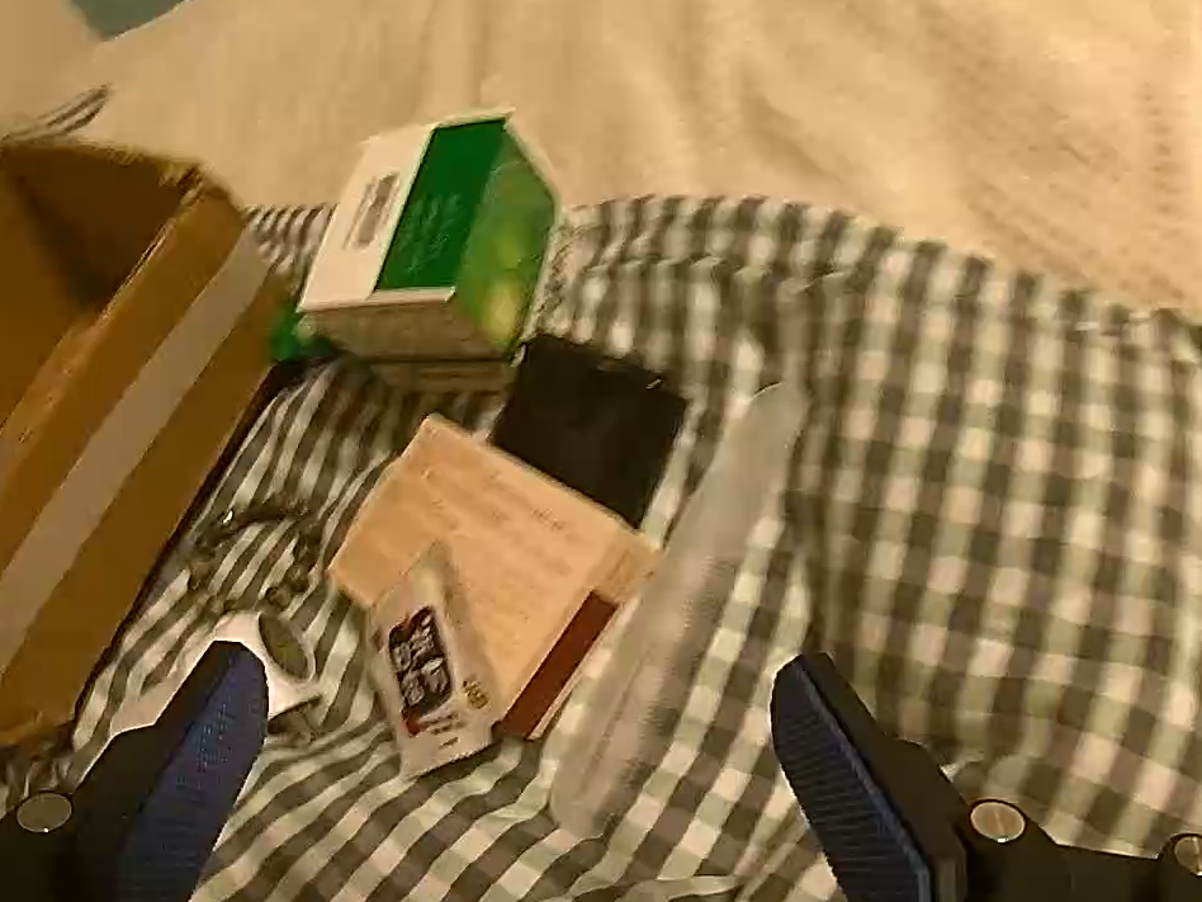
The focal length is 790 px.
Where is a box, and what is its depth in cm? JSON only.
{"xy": [440, 227], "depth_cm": 27.5}
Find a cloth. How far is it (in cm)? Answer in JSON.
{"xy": [1158, 582], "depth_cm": 14.6}
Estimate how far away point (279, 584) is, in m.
0.334
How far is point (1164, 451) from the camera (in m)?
0.162
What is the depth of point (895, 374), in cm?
21.9
